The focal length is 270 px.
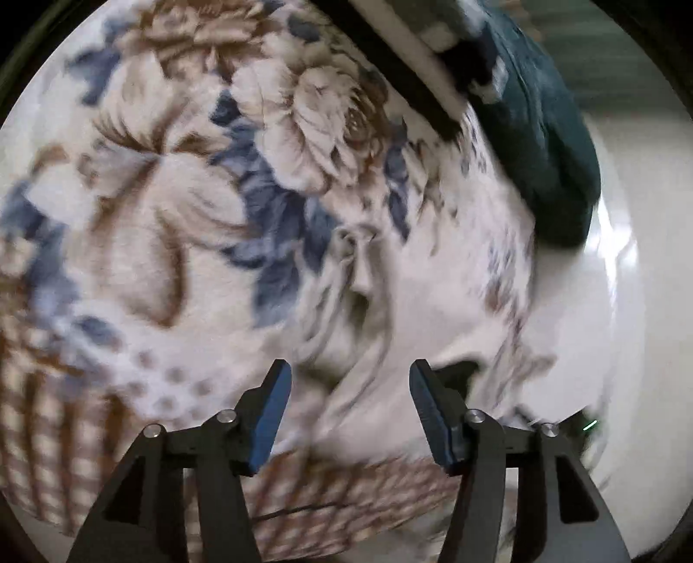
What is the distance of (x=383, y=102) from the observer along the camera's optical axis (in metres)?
0.243

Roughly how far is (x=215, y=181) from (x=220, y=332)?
9.0cm

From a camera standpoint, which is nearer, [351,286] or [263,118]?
[263,118]

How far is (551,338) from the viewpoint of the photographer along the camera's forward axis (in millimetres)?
629

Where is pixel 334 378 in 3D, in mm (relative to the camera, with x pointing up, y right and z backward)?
(-71, -12, -203)

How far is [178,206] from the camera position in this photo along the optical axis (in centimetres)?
12.1

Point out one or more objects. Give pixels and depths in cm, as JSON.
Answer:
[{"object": "small white garment", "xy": [368, 295], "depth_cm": 22.5}, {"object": "floral blanket", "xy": [173, 195], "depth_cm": 11.9}]

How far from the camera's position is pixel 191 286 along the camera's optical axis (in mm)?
129

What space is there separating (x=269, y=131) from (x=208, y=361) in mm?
158

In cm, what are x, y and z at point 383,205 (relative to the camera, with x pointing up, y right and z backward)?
(8.1, 3.2, -23.9)

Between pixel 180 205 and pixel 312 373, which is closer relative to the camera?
pixel 180 205

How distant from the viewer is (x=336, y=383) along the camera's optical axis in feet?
0.672

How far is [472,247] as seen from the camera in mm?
363

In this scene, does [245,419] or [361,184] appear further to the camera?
[361,184]

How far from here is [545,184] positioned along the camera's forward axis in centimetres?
52.3

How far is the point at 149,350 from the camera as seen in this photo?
11.4cm

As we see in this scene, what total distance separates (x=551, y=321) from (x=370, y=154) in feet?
2.578

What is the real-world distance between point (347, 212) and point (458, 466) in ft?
0.625
